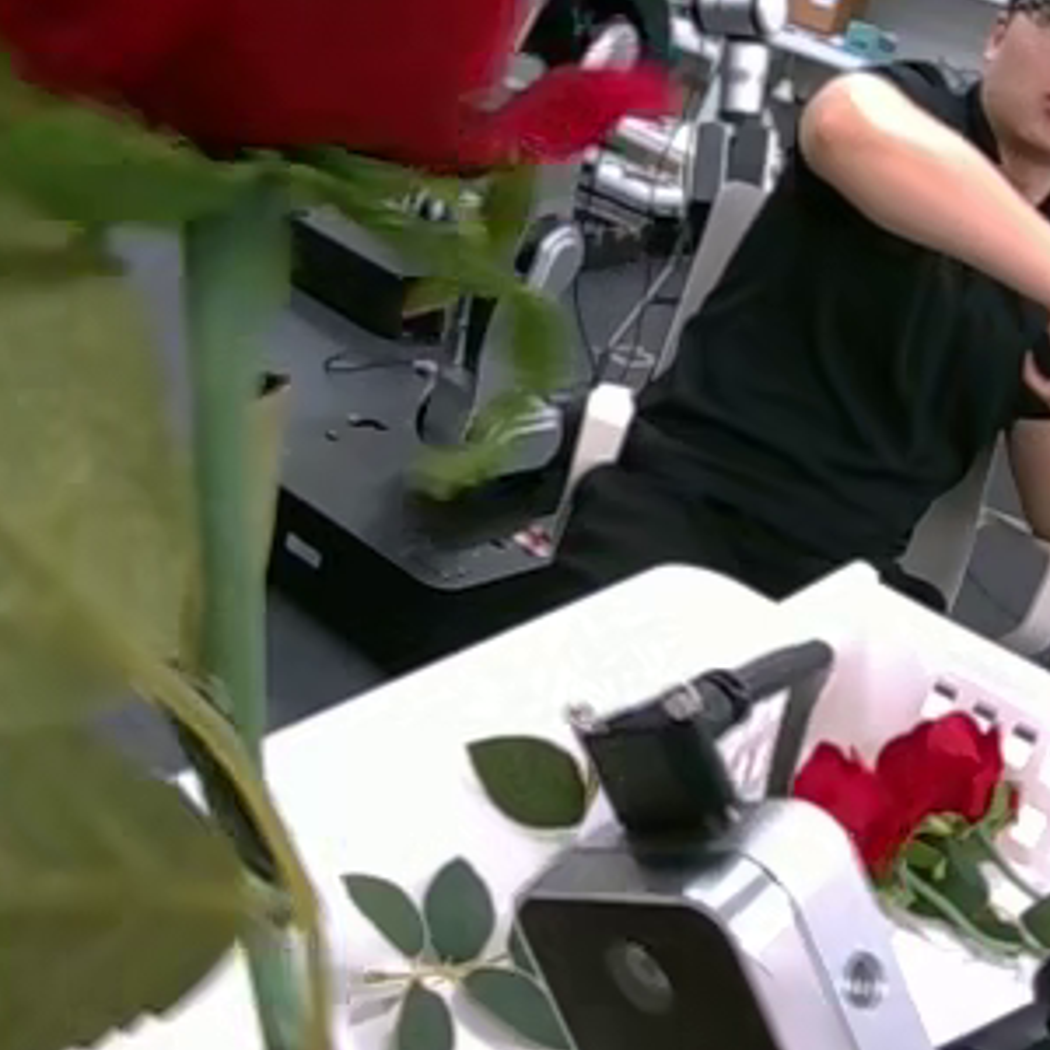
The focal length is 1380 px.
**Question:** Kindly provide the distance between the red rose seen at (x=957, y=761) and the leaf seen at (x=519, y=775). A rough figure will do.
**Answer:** 9 in.

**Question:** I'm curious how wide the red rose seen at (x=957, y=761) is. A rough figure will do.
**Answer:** 2 in.

